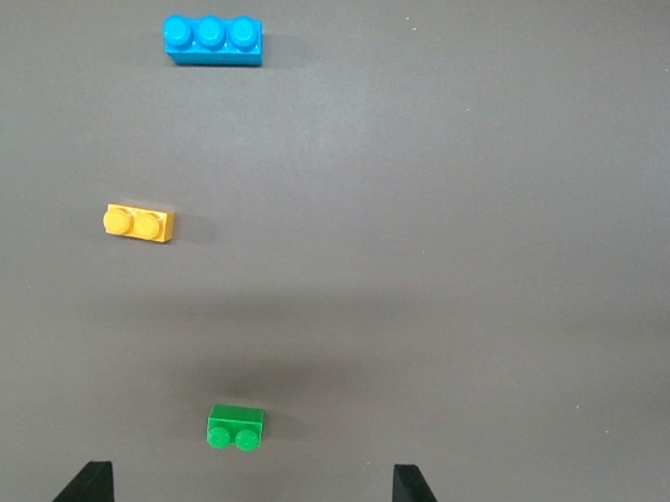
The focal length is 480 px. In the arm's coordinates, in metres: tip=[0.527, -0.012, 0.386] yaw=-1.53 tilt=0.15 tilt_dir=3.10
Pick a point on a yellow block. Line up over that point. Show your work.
Yellow block: pixel (127, 222)
Where the gripper would land: (280, 269)
Error right in the image ≈ -0.157 m
Error up in the image ≈ 0.061 m
Image right, in the arm's axes = (cos(yaw), sin(yaw)) = (cos(-1.53), sin(-1.53)) = (0.041, -0.999)
Image up, in the arm's axes = (-sin(yaw), cos(yaw)) = (0.999, 0.041)
Move = error right · image right + error up · image up = -0.157 · (0.041, -0.999) + 0.061 · (0.999, 0.041) = (0.055, 0.159) m
Target = tip + move = (0.527, -0.012) + (0.055, 0.159) = (0.582, 0.147) m
Distance to move = √(0.055² + 0.159²) = 0.168 m
Lined up before moving (within 0.02 m)? 0.168 ≥ 0.02, so no
